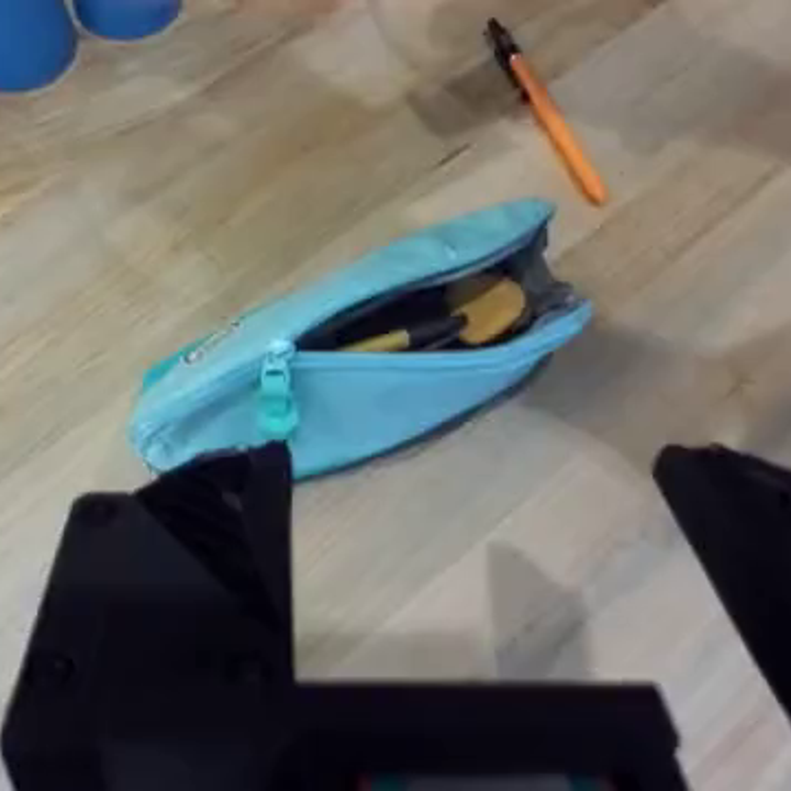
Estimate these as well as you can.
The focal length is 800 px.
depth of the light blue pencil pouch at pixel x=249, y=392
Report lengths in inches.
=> The camera is 14.0 in from the light blue pencil pouch at pixel x=249, y=392.
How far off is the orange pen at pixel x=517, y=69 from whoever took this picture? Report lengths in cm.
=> That's 50.3 cm.
